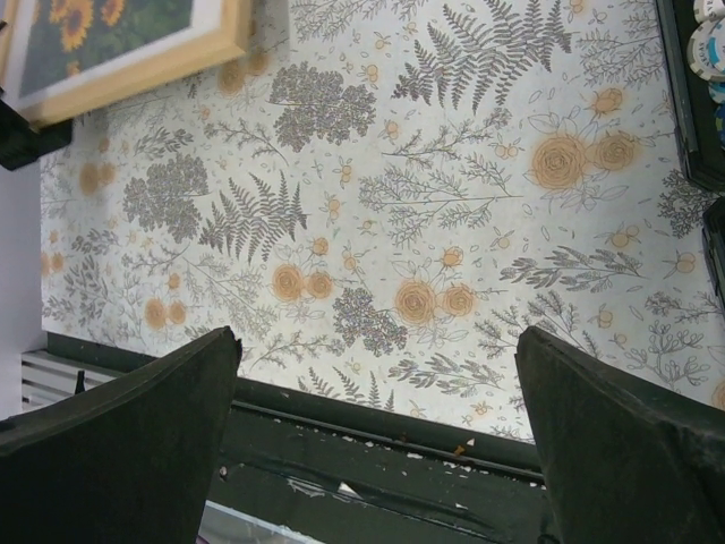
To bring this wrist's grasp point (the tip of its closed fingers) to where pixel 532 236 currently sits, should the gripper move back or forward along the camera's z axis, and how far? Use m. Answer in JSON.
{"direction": "forward", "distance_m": 0.251}

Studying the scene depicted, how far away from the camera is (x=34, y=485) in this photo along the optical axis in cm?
6.3

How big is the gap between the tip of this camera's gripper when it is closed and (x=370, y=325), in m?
0.330

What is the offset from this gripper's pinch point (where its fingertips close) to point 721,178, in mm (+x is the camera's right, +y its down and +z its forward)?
(218, -78, 145)

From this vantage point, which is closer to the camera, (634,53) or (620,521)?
(620,521)

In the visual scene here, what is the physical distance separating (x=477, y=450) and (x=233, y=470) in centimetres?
29.6

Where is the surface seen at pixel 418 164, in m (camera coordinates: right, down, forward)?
(0.051, -0.097, 0.447)

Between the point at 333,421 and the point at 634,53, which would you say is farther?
the point at 333,421

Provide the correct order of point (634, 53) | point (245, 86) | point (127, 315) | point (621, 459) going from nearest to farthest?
point (621, 459) → point (634, 53) → point (245, 86) → point (127, 315)

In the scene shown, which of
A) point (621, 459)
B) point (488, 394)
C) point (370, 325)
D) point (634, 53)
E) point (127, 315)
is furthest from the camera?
point (127, 315)

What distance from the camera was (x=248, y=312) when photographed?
553mm

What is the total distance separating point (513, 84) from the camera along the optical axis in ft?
1.320

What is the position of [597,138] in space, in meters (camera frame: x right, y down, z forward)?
(0.182, -0.103, 0.373)

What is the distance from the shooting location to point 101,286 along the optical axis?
0.680 m

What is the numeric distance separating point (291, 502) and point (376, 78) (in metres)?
0.447

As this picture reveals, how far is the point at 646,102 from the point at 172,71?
1.436 feet

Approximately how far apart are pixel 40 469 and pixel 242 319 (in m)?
0.502

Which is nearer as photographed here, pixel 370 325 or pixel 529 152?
pixel 529 152

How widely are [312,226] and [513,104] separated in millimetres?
224

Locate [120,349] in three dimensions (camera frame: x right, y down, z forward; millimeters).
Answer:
(-327, 105, 669)

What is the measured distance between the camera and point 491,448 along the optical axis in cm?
42.5

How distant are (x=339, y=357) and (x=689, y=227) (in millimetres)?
324

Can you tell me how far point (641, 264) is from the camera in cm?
36.2

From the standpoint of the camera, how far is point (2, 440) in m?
0.068

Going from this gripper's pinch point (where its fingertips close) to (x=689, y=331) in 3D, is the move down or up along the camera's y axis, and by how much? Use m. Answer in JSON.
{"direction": "down", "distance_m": 0.024}

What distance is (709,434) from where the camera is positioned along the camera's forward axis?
2.61 inches

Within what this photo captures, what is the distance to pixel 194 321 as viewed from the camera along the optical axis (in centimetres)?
59.5
